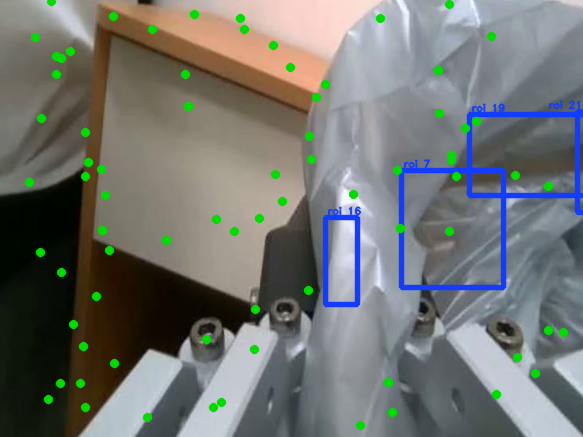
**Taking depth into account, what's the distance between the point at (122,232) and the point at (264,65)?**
Roughly 176 mm in a straight line.

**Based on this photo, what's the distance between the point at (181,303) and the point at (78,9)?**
It's about 410 mm.

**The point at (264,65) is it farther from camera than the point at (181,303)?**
nope

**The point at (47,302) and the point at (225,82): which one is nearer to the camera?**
Going with the point at (225,82).

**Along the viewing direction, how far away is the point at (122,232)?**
It's about 364 mm away.

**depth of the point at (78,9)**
Maybe 388 mm.

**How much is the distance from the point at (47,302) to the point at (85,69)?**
It comes to 294 mm.

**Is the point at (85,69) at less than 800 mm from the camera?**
yep

